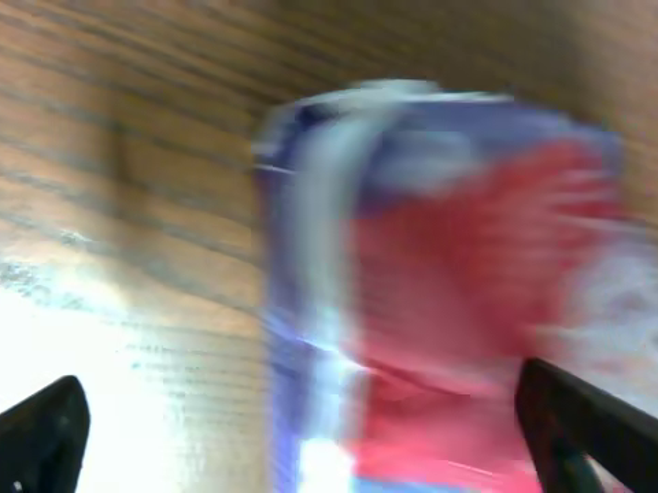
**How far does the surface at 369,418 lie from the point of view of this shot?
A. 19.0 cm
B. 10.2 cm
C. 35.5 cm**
A

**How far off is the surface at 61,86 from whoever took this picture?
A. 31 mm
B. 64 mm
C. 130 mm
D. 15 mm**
C

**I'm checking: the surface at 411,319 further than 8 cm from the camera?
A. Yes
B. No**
A

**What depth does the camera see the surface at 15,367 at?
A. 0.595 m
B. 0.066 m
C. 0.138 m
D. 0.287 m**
C

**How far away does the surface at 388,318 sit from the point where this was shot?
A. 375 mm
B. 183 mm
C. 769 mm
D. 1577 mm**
B

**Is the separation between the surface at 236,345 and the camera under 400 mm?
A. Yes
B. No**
A

